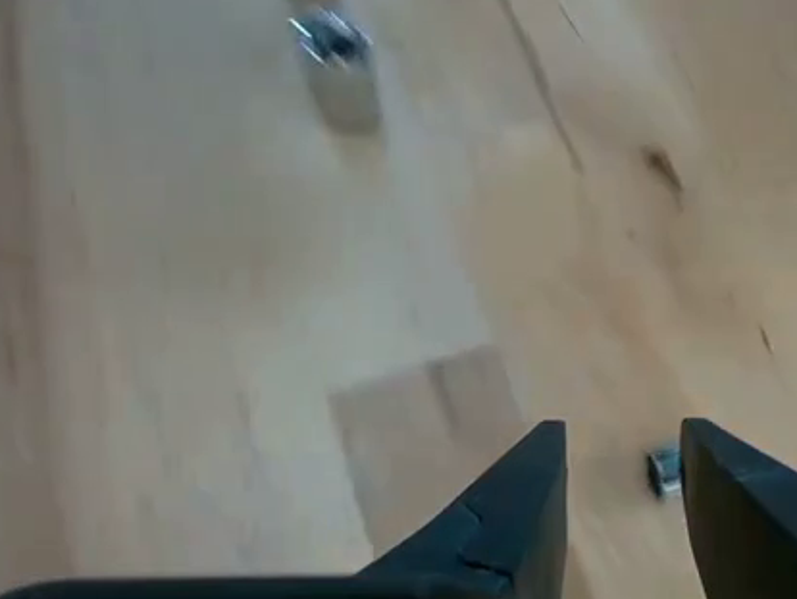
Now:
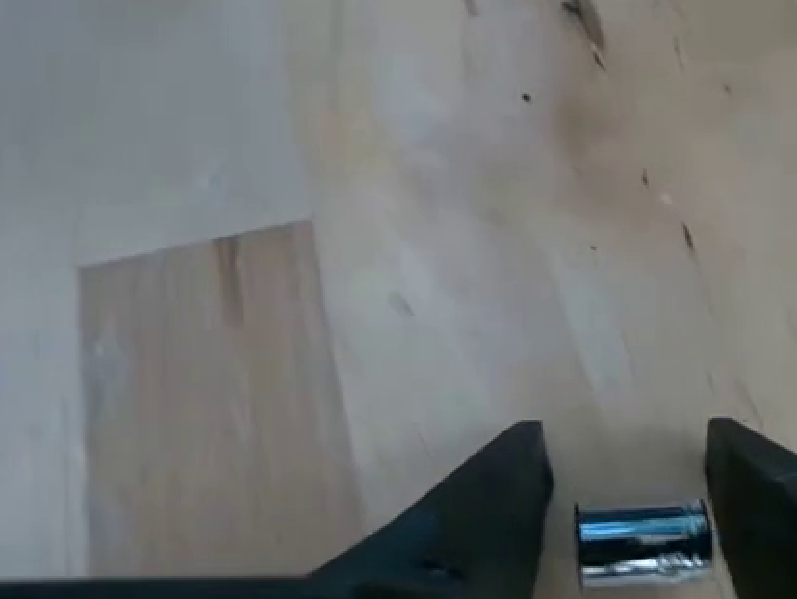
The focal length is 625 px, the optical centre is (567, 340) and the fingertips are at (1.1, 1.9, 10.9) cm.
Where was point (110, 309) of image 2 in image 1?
[359, 421]
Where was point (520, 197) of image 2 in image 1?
[640, 313]
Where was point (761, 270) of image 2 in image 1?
out of view
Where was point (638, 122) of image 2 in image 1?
[711, 246]
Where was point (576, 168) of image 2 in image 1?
[674, 288]
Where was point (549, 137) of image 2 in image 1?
[651, 265]
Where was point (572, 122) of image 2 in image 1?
[667, 251]
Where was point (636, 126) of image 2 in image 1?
[711, 249]
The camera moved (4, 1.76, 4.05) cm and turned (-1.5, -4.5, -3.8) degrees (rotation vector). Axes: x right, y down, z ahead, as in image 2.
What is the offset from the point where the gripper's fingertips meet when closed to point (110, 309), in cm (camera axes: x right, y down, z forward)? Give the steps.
Same point in image 1: (359, 421)
Lens distortion: small
Corrected for the turn = (359, 421) rotated by (1.5, 4.5, 3.8) degrees = (408, 391)
Parallax in x = 408 - 110 = 298 px
Pixels from centre = 408 - 567 = -159 px
Depth = (focal length * move right - pixels from centre * move ahead) / parallax = (625 * 4 - (-159) * 4.05) / 298 = (2500 - (-643.95)) / 298 = 3143.95 / 298 = 10.6 cm
Right of the camera = (x - centre x) * depth / focal length = (110 - 567) * 10.6 / 625 = -7.8 cm
Down from the camera = (y - centre y) * depth / focal length = (309 - 340) * 10.6 / 625 = -0.5 cm
From the fingertips = (right, down, depth) - fingertips = (-7.8, -0.5, 10.6) - (1.1, 1.9, 10.9) = (-8.9, -2.4, -0.3) cm
If I closed now, would that point be between the fingertips? no
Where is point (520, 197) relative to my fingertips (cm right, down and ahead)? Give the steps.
Same point in image 1: (640, 313)
Lens distortion: small
Corrected for the turn = (640, 313) rotated by (1.5, 4.5, 3.8) degrees = (693, 303)
Parallax in x = 693 - 520 = 173 px
Pixels from centre = 693 - 567 = 126 px
Depth = (focal length * move right - pixels from centre * move ahead) / parallax = (625 * 4 - 126 * 4.05) / 173 = (2500 - 510.3) / 173 = 1989.7 / 173 = 11.5 cm
Right of the camera = (x - centre x) * depth / focal length = (520 - 567) * 11.5 / 625 = -0.9 cm
Down from the camera = (y - centre y) * depth / focal length = (197 - 340) * 11.5 / 625 = -2.6 cm
From the fingertips = (right, down, depth) - fingertips = (-0.9, -2.6, 11.5) - (1.1, 1.9, 10.9) = (-2.0, -4.5, 0.6) cm
If I closed now, would that point be between the fingertips? no
